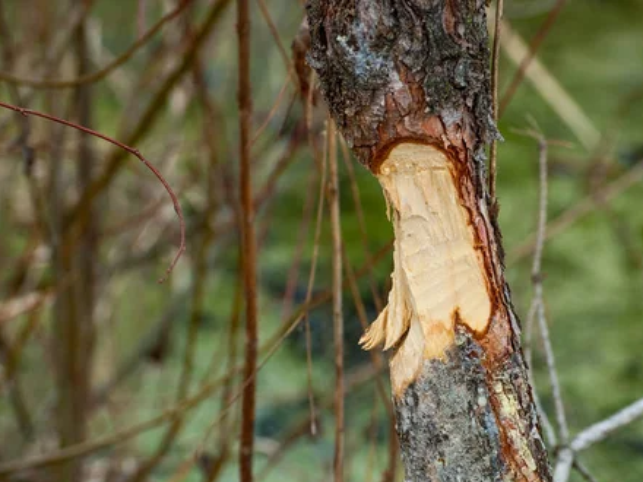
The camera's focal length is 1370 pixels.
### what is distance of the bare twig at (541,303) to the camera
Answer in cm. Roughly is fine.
88cm.

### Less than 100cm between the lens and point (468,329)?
Yep.

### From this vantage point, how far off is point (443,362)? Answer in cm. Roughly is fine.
69cm.

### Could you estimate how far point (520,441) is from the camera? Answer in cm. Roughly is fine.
68cm.

